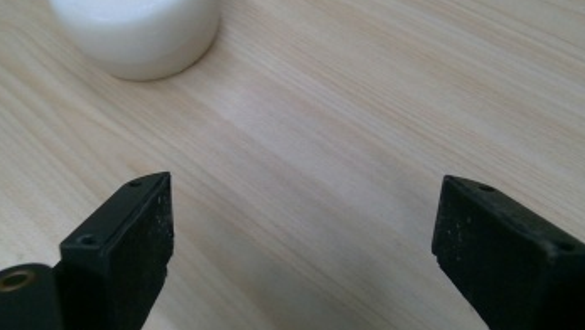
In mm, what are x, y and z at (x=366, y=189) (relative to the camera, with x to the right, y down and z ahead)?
(29, 10, 145)

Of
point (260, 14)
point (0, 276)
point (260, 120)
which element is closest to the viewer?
point (0, 276)

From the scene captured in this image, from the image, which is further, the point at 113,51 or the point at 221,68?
the point at 221,68

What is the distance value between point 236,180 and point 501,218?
0.308ft

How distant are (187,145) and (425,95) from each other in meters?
0.103

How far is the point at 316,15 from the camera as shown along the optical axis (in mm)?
176

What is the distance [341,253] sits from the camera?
13.6cm

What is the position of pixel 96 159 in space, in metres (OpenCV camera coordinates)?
(-0.081, -0.002, 0.146)

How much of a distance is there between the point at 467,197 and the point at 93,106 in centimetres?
14.8

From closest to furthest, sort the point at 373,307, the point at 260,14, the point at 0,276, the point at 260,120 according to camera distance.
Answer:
the point at 0,276
the point at 373,307
the point at 260,120
the point at 260,14

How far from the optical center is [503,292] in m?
0.075

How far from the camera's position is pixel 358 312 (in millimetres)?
128

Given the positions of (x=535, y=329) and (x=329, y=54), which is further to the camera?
(x=329, y=54)

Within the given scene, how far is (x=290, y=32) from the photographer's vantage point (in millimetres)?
172

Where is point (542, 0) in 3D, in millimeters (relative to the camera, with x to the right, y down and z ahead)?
(119, -79, 183)

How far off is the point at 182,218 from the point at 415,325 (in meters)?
0.091

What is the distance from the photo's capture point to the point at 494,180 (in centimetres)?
14.8

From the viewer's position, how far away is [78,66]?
16.2 centimetres

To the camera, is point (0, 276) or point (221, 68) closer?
point (0, 276)

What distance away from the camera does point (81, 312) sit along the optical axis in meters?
0.063

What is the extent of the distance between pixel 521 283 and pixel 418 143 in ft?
0.292

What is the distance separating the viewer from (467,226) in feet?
0.279

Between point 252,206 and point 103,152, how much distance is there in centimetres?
6.6
